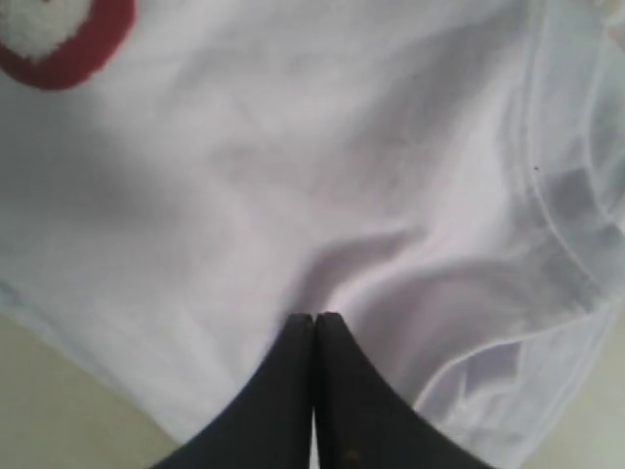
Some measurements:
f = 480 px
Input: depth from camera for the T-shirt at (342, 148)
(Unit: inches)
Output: Estimated at 7.2 inches.
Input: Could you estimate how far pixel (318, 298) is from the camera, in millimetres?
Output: 191 millimetres.
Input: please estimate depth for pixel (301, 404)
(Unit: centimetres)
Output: Roughly 7.9 centimetres.
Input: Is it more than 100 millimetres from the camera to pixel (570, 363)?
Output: yes
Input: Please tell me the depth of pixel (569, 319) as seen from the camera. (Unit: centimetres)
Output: About 19.3 centimetres.
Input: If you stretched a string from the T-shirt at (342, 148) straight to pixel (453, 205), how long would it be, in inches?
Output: Roughly 2.0 inches in a straight line.
